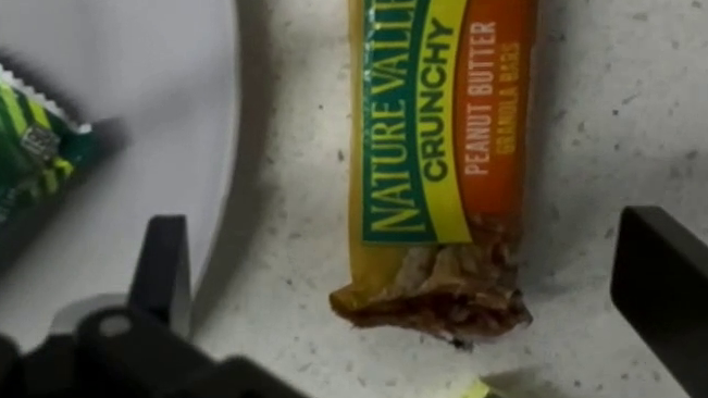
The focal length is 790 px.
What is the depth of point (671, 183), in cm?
20.6
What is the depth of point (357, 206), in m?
0.185
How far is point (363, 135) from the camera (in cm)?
17.9
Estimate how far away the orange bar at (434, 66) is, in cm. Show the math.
Real span ≈ 3.9 cm
Opposite edges: (351, 60), (531, 73)
Span in the image = √((531 − 351)² + (73 − 60)²) = 180 px
Depth = focal length × real span / span in the image = 790 × 3.9 / 180 = 17.1 cm
